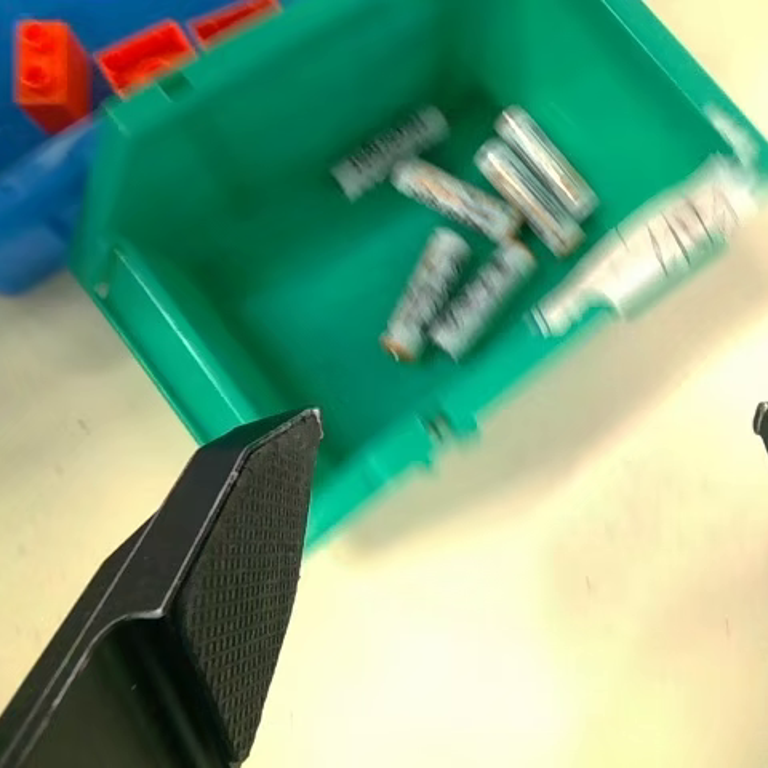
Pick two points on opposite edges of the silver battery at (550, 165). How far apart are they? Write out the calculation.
Actual size ≈ 5.5 cm
Edges: (503, 112), (592, 212)
Apparent size = √((592 − 503)² + (212 − 112)²) = 134 px
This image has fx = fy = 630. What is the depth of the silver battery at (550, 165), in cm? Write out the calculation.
Distance from the camera = focal length × actual size / apparent size = 630 × 5.5 / 134 = 25.9 cm
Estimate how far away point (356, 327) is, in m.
0.25
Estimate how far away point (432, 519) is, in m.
0.23
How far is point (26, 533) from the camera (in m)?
0.22
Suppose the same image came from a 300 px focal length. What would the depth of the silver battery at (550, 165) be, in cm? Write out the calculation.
Distance from the camera = focal length × actual size / apparent size = 300 × 5.5 / 134 = 12.3 cm
